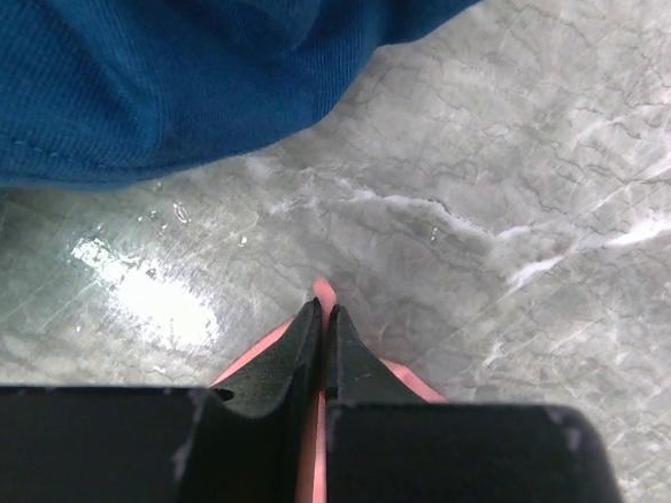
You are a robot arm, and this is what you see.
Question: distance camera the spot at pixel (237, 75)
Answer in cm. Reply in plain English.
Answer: The range from the camera to the spot at pixel (237, 75) is 8 centimetres.

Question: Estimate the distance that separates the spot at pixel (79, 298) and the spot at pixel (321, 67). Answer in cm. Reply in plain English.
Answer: Measured in 3D, the distance from the spot at pixel (79, 298) to the spot at pixel (321, 67) is 11 centimetres.

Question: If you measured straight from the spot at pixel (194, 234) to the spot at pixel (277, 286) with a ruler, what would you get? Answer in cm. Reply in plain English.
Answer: The segment joining the spot at pixel (194, 234) and the spot at pixel (277, 286) has a length of 3 centimetres.

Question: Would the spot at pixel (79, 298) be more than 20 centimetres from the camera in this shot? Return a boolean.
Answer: false

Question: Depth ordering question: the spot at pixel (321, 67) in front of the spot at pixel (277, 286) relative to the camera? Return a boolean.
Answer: true

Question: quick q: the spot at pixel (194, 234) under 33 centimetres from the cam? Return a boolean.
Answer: true

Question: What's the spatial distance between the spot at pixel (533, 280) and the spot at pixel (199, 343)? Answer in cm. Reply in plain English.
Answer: In the real scene, the spot at pixel (533, 280) and the spot at pixel (199, 343) are separated by 12 centimetres, point to point.

